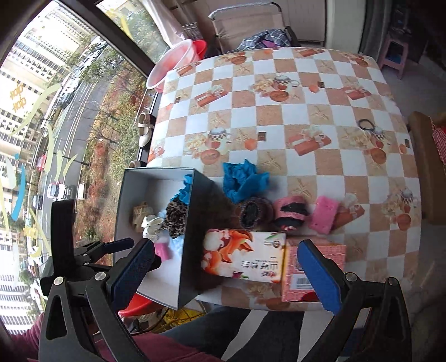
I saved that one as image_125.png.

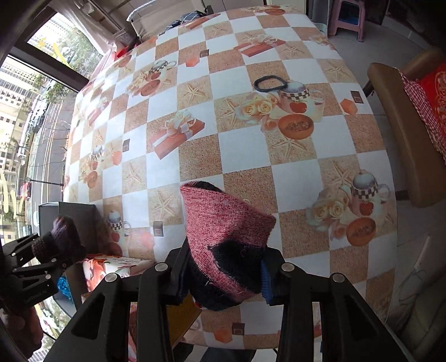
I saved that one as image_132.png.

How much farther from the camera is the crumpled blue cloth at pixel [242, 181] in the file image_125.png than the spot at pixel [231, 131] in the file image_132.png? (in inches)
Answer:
3.6 inches
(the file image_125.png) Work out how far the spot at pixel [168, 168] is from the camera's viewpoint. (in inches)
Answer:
Approx. 13.2 inches
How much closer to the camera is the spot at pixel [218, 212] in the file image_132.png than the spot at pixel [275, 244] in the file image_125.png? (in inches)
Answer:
7.6 inches
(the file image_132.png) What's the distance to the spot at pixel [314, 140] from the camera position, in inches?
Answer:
Approx. 8.1 inches
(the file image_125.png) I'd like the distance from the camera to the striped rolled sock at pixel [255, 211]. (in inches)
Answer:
Approx. 11.4 inches
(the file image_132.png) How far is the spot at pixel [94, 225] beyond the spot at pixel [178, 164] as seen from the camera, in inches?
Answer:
Approx. 1.6 inches
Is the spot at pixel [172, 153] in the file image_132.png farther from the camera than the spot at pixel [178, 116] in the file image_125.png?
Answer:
No
